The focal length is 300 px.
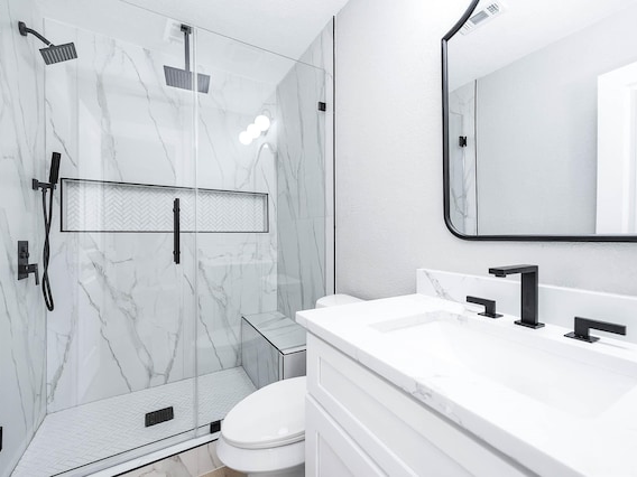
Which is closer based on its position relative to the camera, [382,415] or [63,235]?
[382,415]

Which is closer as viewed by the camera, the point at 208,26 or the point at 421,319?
the point at 421,319

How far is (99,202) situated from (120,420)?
1234 millimetres

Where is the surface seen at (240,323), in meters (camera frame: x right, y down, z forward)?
(-0.55, 0.60, 2.09)

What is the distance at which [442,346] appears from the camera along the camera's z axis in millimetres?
829

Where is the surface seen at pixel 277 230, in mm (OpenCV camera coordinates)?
(-306, -64, 2219)

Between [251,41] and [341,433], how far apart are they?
2210mm

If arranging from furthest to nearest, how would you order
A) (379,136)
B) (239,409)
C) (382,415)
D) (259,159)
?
(259,159), (379,136), (239,409), (382,415)

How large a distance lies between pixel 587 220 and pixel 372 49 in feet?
3.95

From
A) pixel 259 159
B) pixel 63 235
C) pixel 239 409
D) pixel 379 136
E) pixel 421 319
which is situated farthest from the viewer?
pixel 259 159

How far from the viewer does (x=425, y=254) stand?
3.86ft

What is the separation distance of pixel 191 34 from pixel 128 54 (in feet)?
1.44

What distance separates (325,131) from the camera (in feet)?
6.20

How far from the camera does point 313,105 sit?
197 cm

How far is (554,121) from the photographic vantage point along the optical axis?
81 centimetres

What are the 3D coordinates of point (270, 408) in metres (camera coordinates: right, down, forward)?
(-0.18, 0.63, 1.10)

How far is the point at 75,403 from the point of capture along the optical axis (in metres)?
1.70

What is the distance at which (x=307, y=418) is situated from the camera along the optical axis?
31.7 inches

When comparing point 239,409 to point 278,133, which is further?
point 278,133

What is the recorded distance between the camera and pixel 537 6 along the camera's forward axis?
2.78ft

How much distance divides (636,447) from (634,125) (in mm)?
709

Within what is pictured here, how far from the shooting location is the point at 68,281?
5.65ft

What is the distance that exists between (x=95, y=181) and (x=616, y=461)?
2228 mm
